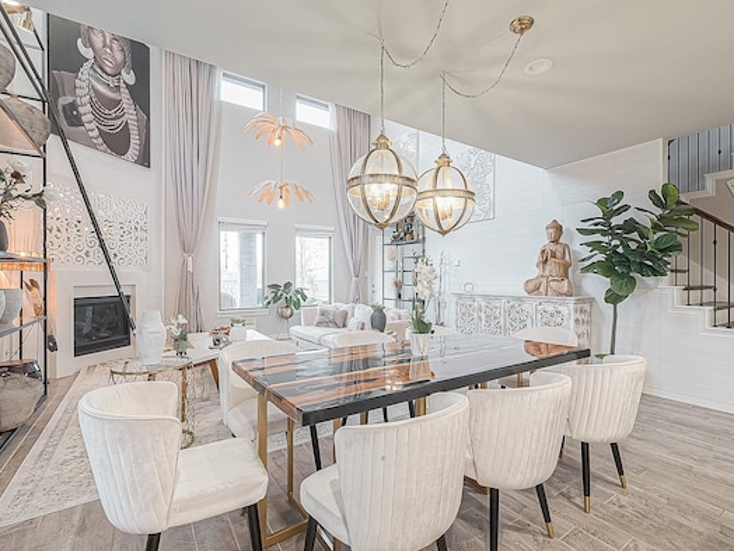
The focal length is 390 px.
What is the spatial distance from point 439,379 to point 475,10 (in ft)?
6.26

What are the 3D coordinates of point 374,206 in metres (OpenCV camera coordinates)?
(0.06, -0.42, 2.35)

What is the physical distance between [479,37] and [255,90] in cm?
630

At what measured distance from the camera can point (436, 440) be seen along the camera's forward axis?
3.86 ft

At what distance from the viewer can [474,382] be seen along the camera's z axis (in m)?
1.81

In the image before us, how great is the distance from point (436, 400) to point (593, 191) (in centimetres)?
419

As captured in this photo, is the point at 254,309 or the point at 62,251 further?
the point at 254,309

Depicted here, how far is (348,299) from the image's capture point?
829cm

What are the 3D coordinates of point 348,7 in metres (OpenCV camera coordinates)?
(-0.09, -1.39, 2.04)

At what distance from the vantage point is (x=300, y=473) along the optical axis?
2486 millimetres

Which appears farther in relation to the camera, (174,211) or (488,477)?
(174,211)

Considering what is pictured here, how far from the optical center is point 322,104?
8.28m

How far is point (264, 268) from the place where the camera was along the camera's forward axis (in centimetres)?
739

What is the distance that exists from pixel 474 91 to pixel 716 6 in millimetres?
1433

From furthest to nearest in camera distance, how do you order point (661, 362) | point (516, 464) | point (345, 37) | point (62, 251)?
1. point (62, 251)
2. point (661, 362)
3. point (345, 37)
4. point (516, 464)

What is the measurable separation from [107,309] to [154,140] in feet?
8.89

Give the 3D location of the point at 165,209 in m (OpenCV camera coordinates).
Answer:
(-3.20, -1.05, 6.49)

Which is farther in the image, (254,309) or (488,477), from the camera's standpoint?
(254,309)

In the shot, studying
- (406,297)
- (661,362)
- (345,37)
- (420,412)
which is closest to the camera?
(420,412)

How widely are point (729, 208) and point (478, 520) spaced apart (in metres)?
5.09

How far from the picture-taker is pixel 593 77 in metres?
2.66

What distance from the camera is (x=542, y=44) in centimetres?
229

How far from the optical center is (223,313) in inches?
275
